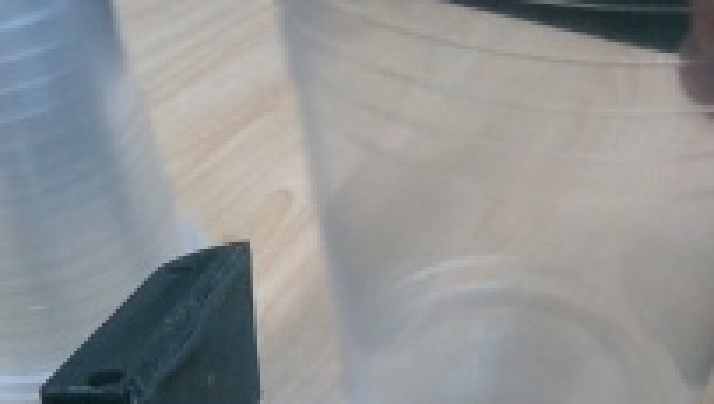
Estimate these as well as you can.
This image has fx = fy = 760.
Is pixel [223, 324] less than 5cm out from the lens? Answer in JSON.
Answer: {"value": false}
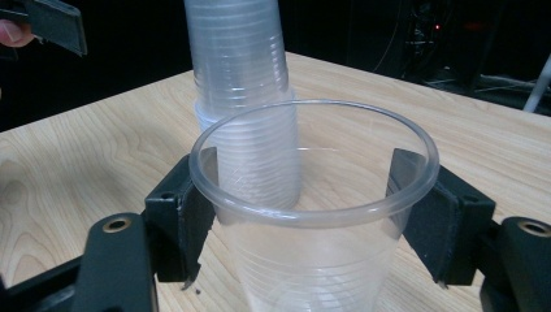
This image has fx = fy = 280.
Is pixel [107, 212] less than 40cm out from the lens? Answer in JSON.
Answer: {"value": true}
